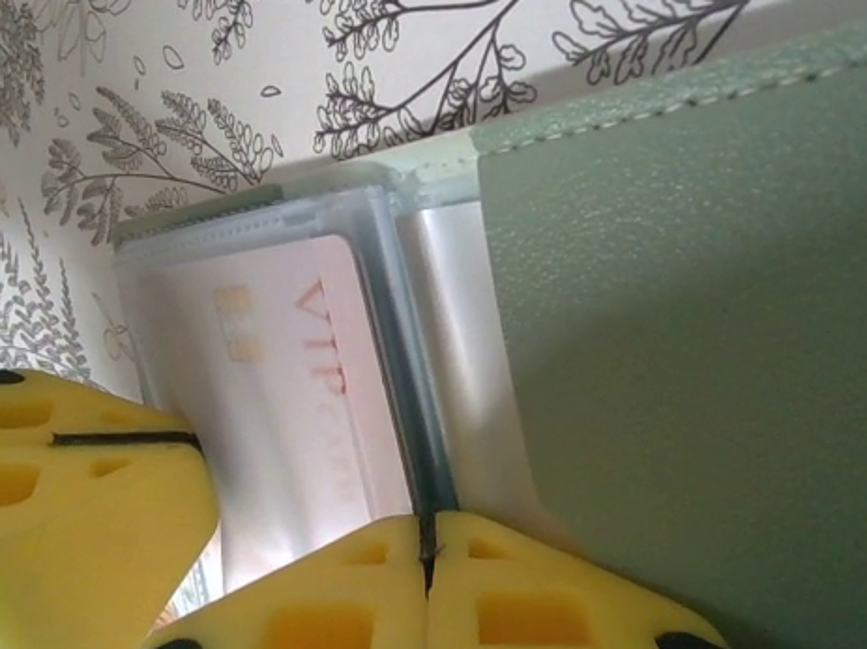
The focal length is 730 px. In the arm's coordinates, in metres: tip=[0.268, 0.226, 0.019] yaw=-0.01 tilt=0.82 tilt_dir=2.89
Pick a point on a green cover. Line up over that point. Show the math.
Green cover: pixel (749, 350)
Spot straight below the gripper: (453, 534)
Error right in the image ~ 0.035 m
Error up in the image ~ 0.035 m
Image right, in the arm's axes = (cos(yaw), sin(yaw)) = (cos(-0.01), sin(-0.01)) = (1.000, -0.010)
Image up, in the arm's axes = (-sin(yaw), cos(yaw)) = (0.010, 1.000)
Move = error right * image right + error up * image up = 0.035 * (1.000, -0.010) + 0.035 * (0.010, 1.000) = (0.035, 0.035) m
Goal = tip + move = (0.268, 0.226) + (0.035, 0.035) = (0.303, 0.261) m
Length of the move = sqrt(0.035**2 + 0.035**2) = 0.049 m
Already lined up (within 0.02 m)? 0.049 >= 0.02, so no
